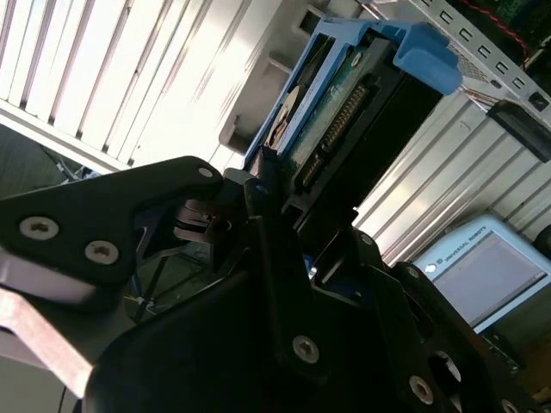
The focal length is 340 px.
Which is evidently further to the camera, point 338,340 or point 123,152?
point 123,152

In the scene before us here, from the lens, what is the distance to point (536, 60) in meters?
0.421

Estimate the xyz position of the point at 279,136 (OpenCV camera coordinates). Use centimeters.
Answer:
(0.3, -3.6, 17.9)

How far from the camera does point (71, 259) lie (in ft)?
0.211

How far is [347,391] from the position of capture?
0.067m

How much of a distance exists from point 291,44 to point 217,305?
0.420 m

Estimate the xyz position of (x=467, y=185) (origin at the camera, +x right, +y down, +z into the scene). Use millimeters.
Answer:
(304, -31, 532)

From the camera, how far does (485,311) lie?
0.624 meters

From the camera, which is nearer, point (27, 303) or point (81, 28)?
point (27, 303)

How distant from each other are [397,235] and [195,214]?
52.7 cm

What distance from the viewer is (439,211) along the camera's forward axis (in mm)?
555

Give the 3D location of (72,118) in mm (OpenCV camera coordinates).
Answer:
(-286, -123, 481)

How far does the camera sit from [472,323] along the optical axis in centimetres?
64.2

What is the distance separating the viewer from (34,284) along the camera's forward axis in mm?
63

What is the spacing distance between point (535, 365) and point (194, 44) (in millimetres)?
2332

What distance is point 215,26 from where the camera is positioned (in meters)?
0.424

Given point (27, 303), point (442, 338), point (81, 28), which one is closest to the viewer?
point (27, 303)

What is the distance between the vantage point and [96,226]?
2.91 inches

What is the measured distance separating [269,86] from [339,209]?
36.3 cm

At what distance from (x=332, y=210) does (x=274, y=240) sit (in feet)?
0.126

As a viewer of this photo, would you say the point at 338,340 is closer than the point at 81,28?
Yes

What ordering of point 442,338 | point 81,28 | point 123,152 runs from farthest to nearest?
point 123,152 → point 81,28 → point 442,338

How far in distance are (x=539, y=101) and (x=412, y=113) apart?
0.908 feet
